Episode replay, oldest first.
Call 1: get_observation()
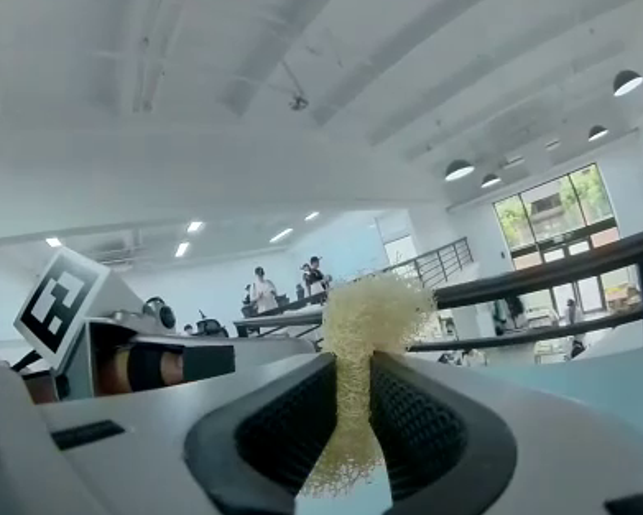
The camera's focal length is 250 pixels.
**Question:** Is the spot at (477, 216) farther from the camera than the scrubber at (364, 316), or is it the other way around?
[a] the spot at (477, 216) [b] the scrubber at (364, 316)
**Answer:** [a]

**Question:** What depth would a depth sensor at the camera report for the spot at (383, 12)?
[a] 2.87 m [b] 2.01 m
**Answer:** [b]

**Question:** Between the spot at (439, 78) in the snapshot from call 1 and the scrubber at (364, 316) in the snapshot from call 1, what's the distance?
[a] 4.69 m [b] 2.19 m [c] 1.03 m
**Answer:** [a]

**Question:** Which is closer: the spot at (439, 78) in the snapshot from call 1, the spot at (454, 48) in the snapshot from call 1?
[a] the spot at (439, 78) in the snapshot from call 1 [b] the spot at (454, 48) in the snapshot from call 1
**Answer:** [b]

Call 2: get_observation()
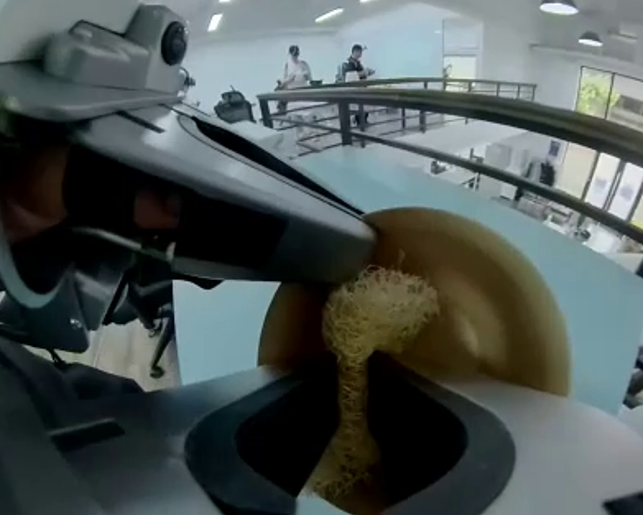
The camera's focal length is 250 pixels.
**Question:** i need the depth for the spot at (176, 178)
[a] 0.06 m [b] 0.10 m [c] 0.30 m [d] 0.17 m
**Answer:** [a]

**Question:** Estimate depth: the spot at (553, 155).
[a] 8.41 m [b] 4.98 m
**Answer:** [b]

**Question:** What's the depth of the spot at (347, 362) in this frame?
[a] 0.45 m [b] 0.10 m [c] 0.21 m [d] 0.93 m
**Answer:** [b]

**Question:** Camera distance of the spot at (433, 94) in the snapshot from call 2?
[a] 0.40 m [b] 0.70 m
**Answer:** [b]

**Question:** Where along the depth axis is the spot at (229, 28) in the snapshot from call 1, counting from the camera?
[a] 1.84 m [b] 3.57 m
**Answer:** [a]

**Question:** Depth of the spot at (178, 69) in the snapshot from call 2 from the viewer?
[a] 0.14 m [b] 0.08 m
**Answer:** [b]

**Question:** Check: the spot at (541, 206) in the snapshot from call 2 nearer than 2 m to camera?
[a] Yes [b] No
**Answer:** [b]

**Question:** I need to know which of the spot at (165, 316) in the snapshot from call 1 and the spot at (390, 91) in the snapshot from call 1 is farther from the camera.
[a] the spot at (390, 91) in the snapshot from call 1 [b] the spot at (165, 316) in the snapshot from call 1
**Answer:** [a]

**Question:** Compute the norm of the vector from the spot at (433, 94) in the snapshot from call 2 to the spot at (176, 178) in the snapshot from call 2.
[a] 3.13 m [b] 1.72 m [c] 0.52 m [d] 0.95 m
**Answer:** [d]

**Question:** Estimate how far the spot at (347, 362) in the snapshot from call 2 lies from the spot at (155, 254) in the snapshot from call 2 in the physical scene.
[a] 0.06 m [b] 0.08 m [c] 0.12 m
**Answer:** [b]

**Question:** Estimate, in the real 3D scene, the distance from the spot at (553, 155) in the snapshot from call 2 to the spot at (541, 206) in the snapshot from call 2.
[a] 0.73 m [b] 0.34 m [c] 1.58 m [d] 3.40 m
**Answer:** [c]

